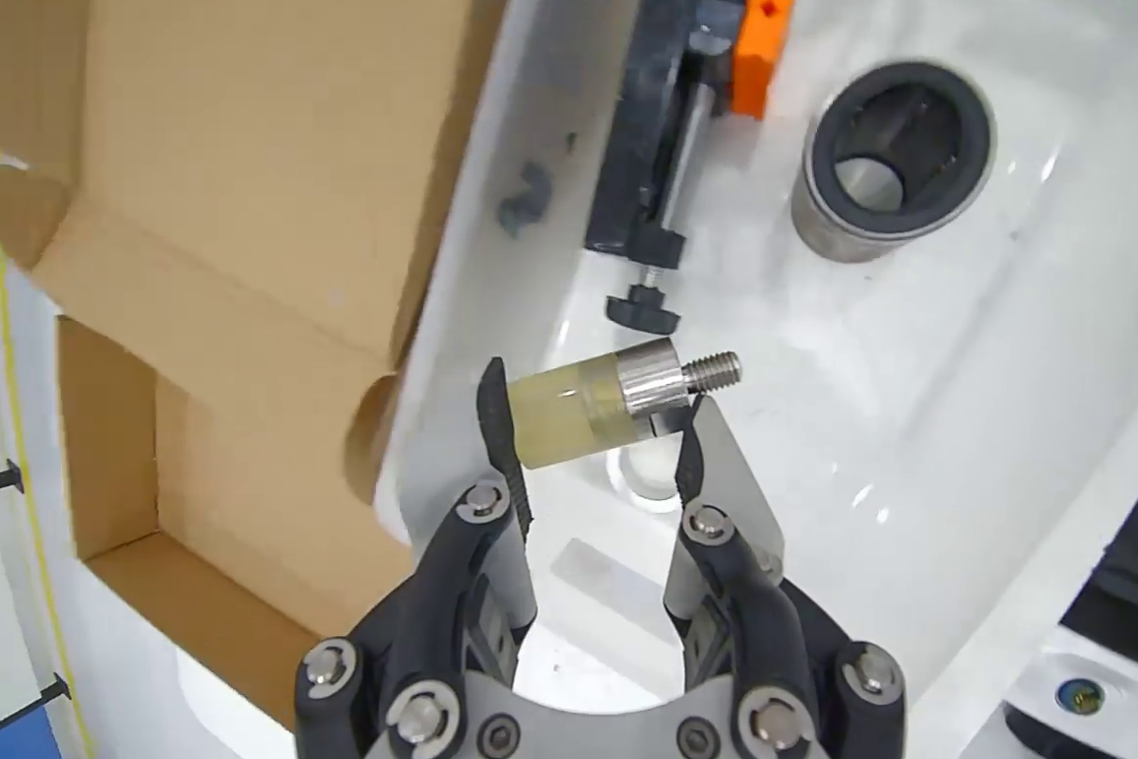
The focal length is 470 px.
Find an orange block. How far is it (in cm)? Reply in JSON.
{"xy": [766, 48], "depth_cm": 14.7}
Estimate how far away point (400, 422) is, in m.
0.175
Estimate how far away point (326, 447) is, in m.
0.228
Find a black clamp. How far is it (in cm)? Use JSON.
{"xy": [641, 126], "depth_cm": 16.0}
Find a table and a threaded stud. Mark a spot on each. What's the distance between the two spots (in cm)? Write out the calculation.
Table: at (896, 392), depth ≈ 20.4 cm
Threaded stud: at (573, 412), depth ≈ 13.1 cm
Gap in the image plane ≈ 14.0 cm
Depth gap = 20.4 − 13.1 = 7.3 cm
Total distance = √(gap in the image plane² + depth gap²) = √(14.0² + 7.3²) = 15.8 cm
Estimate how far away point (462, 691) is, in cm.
6.3
